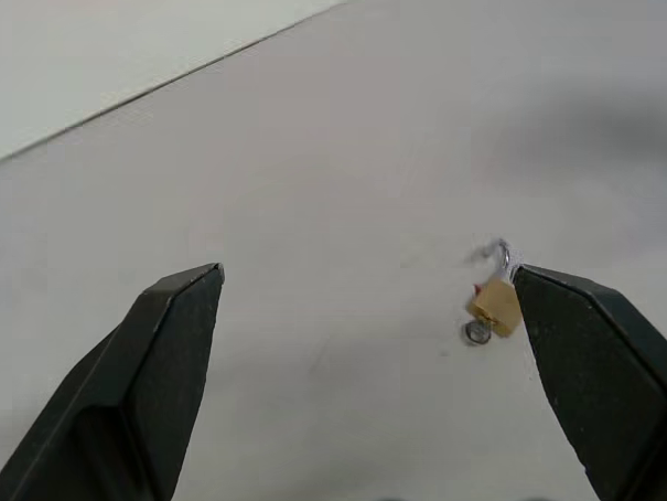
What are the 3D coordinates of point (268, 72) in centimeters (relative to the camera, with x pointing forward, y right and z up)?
(28.1, -4.2, 11.6)

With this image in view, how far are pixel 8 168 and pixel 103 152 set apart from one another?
0.040 meters

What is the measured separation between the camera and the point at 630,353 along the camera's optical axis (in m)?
0.066

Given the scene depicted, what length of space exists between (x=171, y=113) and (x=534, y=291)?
214 mm

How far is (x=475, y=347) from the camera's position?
204 millimetres

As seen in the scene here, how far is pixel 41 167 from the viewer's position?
198 mm

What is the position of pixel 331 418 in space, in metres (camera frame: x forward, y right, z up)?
(0.160, -0.001, -0.062)

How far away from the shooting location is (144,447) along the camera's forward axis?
6.2cm

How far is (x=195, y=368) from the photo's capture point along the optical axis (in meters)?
0.083

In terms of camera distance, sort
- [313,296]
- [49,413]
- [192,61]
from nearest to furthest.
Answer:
[49,413] → [313,296] → [192,61]

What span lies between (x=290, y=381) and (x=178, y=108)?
0.548 feet

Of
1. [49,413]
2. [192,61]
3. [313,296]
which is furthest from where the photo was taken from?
[192,61]

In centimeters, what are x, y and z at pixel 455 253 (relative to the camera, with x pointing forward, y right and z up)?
(23.5, 6.6, -0.2)

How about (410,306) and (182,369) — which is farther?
(410,306)

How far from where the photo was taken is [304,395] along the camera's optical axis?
6.38 inches

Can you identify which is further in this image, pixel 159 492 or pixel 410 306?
pixel 410 306

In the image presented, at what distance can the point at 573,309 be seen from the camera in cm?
8.0

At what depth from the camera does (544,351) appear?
0.089 m

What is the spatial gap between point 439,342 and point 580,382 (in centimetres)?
12.5

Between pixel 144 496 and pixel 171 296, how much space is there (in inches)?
1.25

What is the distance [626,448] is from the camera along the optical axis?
2.59 inches

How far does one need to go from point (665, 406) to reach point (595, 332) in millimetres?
15

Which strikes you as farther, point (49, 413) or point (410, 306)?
point (410, 306)
